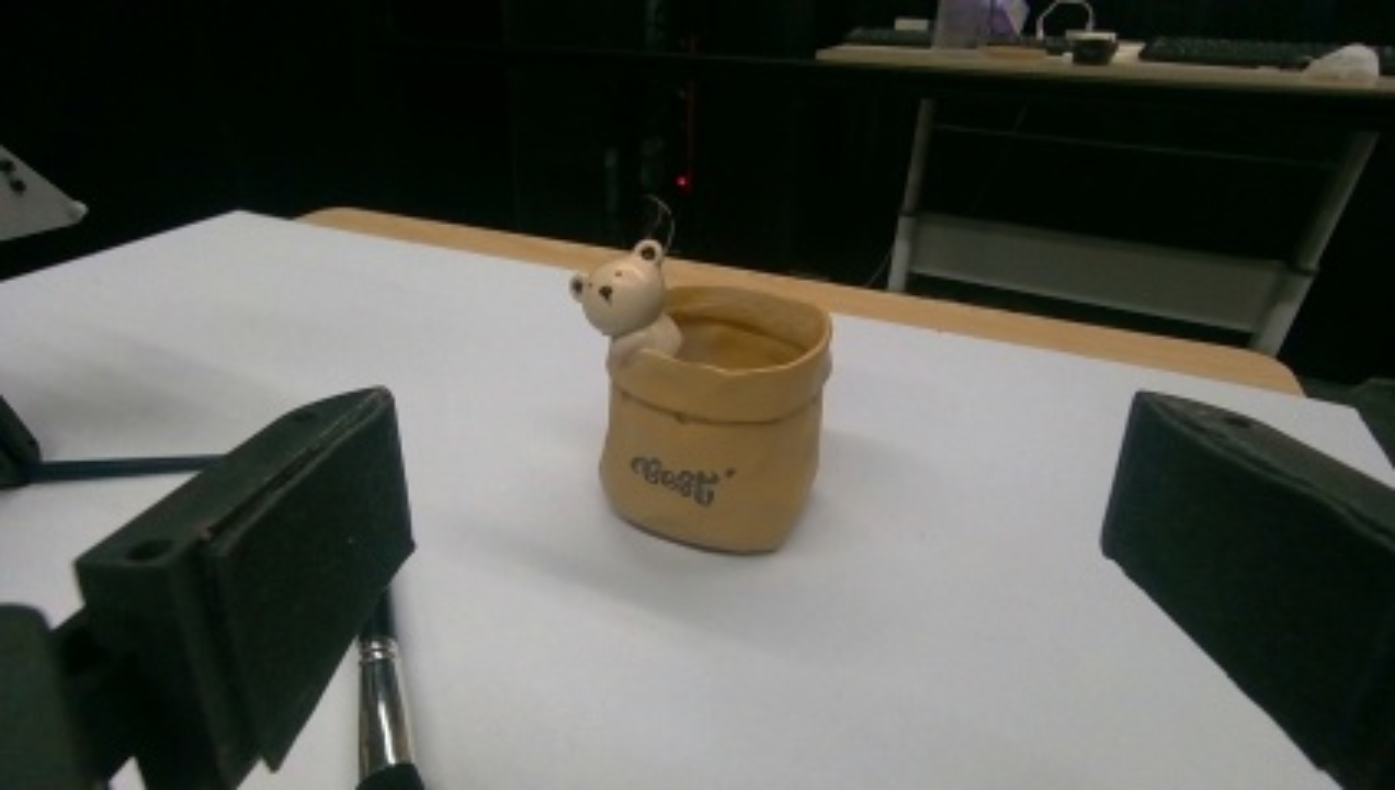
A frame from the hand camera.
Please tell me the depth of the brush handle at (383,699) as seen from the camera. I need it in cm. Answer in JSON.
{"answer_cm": 19.7}
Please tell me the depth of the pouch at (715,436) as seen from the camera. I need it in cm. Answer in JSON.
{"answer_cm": 23.1}
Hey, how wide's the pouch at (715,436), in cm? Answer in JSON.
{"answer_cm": 7.3}
